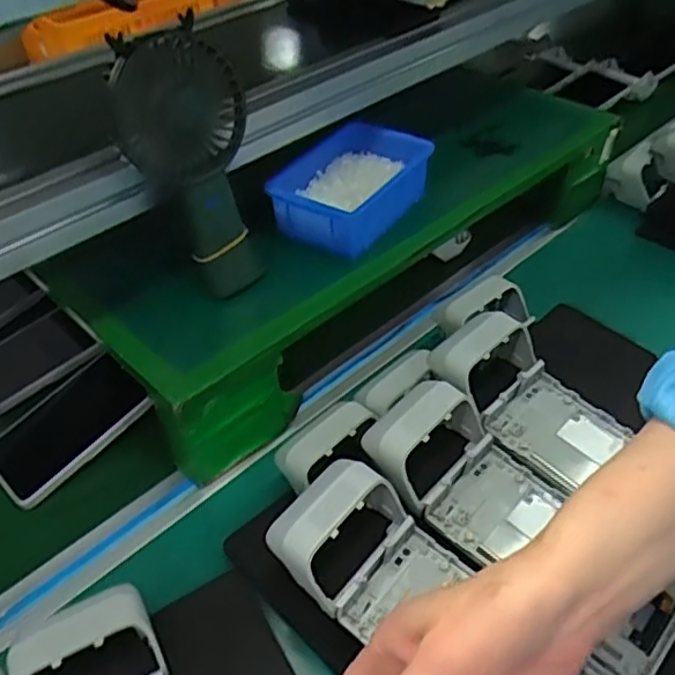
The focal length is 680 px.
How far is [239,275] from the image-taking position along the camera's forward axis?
536mm

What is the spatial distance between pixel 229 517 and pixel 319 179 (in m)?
0.301

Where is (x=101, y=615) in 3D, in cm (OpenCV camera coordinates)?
(-14.5, 17.0, 41.7)

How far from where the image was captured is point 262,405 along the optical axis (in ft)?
1.792

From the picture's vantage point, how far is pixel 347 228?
55.3cm

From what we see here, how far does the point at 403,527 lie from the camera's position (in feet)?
1.502

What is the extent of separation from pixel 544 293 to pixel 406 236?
0.258m

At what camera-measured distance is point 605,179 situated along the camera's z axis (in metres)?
0.745

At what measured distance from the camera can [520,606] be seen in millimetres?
308

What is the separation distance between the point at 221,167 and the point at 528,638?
370 mm

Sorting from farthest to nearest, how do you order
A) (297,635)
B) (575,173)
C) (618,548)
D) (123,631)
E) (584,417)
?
1. (575,173)
2. (584,417)
3. (297,635)
4. (123,631)
5. (618,548)

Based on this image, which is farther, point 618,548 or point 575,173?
point 575,173

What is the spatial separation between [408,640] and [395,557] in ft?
0.410

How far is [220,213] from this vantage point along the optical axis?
0.515m

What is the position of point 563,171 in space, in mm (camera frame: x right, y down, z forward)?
(231, -170, 697)

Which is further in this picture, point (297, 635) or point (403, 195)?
point (403, 195)

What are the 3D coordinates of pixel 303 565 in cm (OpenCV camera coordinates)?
(-2.1, 13.9, 41.5)

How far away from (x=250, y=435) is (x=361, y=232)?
7.40 inches

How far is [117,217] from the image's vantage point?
0.509m

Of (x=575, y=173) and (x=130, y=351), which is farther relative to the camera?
(x=575, y=173)

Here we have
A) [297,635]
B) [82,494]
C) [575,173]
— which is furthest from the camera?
[575,173]

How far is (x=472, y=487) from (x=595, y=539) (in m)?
0.171

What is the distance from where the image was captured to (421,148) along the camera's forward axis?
23.90 inches
